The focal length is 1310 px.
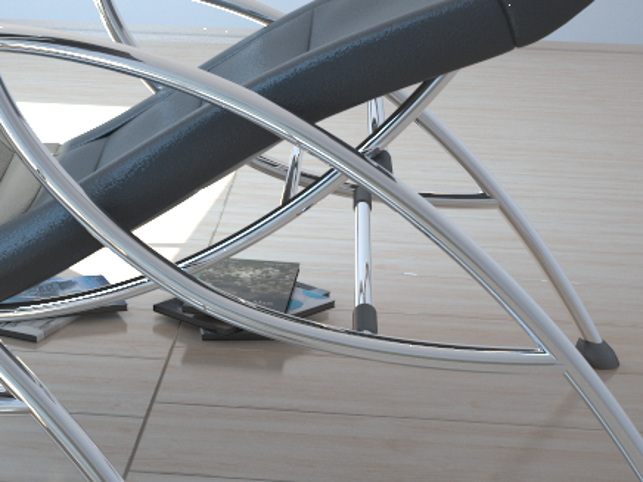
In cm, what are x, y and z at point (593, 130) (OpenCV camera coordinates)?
(91, -37, 446)

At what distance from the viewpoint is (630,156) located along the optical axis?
4087 mm

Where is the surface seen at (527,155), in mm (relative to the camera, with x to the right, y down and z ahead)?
(626, -261, 4045)

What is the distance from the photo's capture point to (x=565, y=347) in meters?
1.57

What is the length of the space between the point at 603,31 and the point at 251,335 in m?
4.29

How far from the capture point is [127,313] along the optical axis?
99.4 inches

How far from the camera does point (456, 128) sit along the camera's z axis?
4392 millimetres

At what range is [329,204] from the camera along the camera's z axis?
11.1 feet

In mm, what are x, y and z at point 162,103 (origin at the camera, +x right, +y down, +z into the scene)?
(-257, -222, 2106)

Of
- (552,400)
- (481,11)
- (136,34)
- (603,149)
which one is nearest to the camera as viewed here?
(481,11)

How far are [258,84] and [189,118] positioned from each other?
0.10 meters

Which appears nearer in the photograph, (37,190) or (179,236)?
(37,190)

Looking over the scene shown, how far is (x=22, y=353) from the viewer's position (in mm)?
2300

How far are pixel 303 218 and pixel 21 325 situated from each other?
39.6 inches

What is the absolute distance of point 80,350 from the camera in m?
2.33

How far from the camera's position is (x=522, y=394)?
2.24m

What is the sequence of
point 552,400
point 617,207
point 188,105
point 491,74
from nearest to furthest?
1. point 188,105
2. point 552,400
3. point 617,207
4. point 491,74

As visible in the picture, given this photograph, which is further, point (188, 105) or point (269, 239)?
point (269, 239)

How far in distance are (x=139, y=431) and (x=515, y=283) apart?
0.73 m

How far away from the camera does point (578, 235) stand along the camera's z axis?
3212mm

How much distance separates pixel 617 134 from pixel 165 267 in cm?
310

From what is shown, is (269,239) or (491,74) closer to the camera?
(269,239)

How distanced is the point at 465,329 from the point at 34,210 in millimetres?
1134
